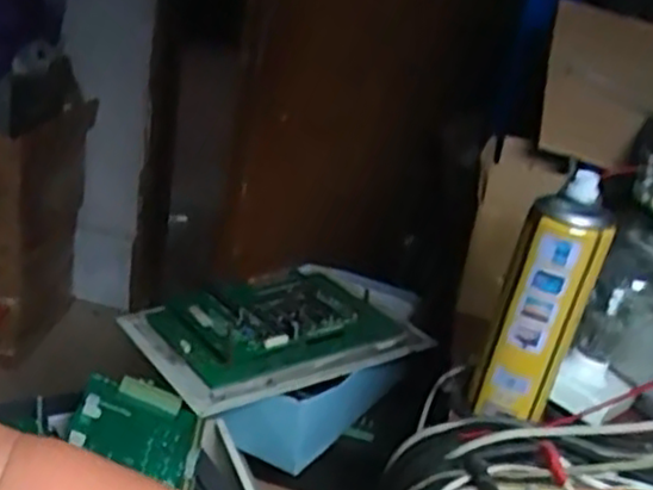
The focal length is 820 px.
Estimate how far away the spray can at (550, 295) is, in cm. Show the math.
Edges: (590, 168), (497, 415)
Real size ≈ 21.7 cm
Size in the image = sqrt((590 - 497)^2 + (415 - 168)^2) = 264 px
Distance = focal length * real size / size in the image = 820 * 21.7 / 264 = 67.4 cm
